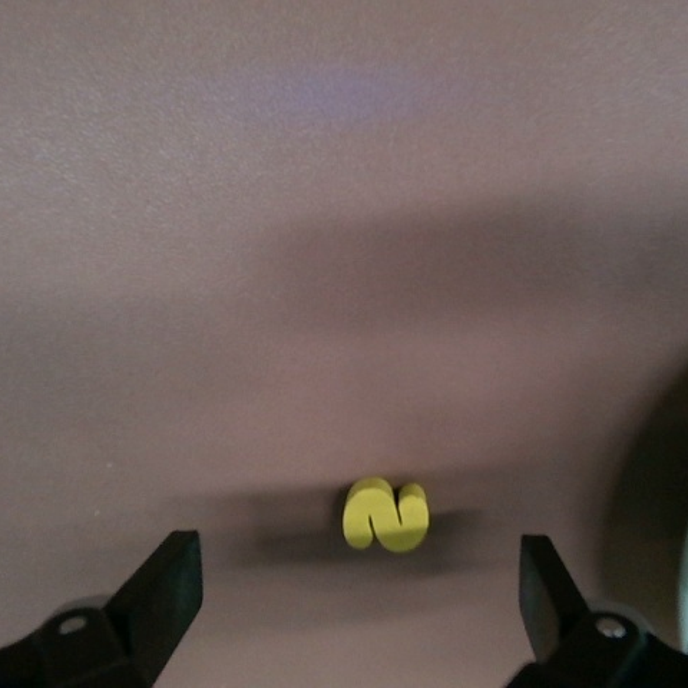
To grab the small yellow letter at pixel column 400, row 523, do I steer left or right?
Compared with the jaws, the small yellow letter at pixel column 400, row 523 is off to the right.
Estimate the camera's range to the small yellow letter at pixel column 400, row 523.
The camera sees the small yellow letter at pixel column 400, row 523 at a depth of 0.161 meters.
